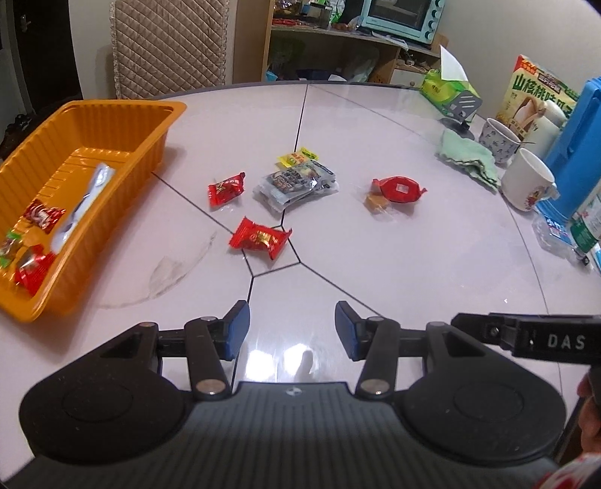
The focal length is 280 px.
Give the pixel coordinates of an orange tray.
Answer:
(157, 127)

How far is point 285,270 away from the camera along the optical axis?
243 millimetres

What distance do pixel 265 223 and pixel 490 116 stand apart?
120.2 cm

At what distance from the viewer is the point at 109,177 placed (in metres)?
0.245

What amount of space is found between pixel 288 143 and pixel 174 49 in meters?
0.804

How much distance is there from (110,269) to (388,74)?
1268 mm

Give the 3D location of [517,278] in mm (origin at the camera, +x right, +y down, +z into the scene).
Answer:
(291, 53, 275)

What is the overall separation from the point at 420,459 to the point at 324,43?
1527 millimetres

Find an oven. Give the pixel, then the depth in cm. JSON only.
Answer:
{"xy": [402, 16], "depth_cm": 88.7}

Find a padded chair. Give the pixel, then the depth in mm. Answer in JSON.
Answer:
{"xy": [169, 45], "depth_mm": 752}

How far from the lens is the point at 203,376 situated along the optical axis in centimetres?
6.4

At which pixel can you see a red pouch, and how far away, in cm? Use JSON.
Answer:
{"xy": [399, 189], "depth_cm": 29.9}

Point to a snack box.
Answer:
[537, 96]

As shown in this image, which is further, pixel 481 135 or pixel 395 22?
pixel 395 22

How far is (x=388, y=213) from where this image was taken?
1.007 feet

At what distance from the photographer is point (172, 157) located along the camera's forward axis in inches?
12.49

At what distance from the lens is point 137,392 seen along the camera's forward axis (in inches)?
2.03

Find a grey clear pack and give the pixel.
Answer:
(296, 184)

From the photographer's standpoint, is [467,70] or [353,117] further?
[467,70]

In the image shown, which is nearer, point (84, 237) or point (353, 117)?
point (84, 237)

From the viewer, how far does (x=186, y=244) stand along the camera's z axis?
0.244 meters

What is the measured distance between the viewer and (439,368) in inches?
2.42

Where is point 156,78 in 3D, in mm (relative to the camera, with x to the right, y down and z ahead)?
(-506, -589, 821)
